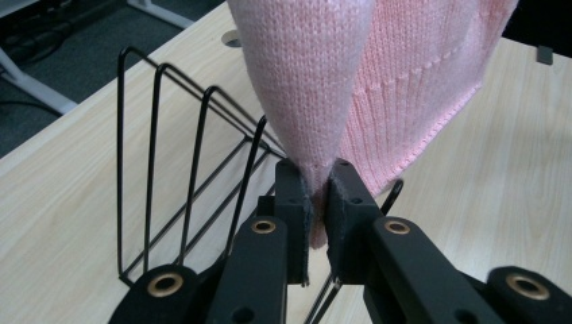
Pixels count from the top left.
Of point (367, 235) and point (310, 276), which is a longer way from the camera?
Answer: Point (310, 276).
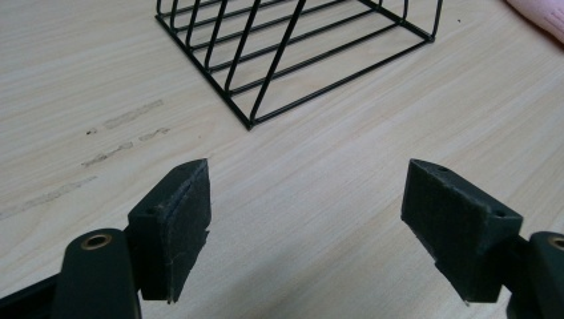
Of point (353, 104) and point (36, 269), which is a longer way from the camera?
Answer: Point (353, 104).
